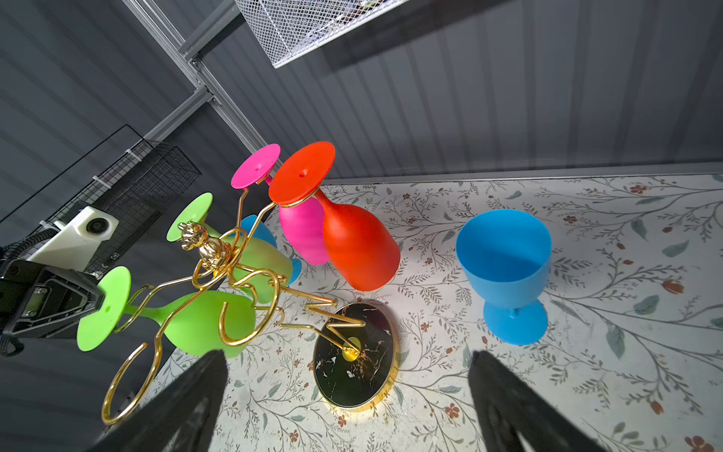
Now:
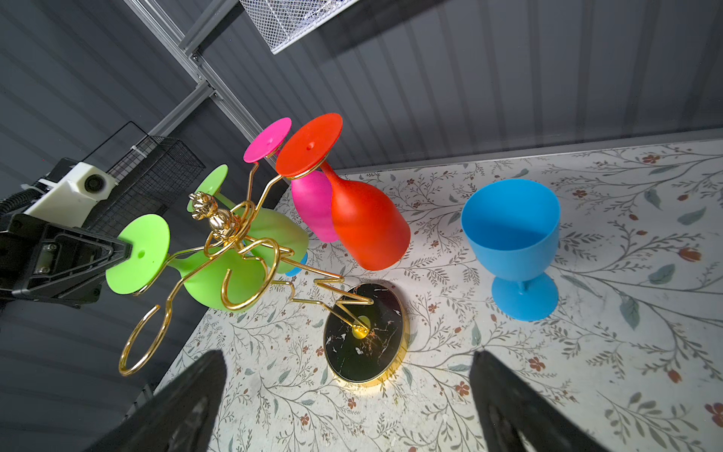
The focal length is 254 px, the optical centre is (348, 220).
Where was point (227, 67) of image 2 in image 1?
[227, 73]
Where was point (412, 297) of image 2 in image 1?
[405, 315]
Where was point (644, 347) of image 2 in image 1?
[628, 377]
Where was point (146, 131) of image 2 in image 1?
[142, 134]
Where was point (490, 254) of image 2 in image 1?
[483, 283]
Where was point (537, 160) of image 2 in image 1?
[530, 183]
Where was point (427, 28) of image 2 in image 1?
[427, 50]
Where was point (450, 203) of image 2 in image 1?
[445, 221]
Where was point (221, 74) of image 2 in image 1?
[220, 80]
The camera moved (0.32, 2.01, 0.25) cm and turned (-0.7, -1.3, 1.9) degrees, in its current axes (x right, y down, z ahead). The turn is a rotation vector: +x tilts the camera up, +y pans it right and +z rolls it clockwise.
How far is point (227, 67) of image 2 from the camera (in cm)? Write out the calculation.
In image 1: (227, 73)
Lens distortion: small, but non-square pixels can throw off triangulation
Estimated depth ≈ 70.5 cm
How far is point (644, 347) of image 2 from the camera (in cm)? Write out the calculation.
In image 1: (628, 377)
Lens distortion: small, but non-square pixels can throw off triangulation
Estimated depth ≈ 26.1 cm
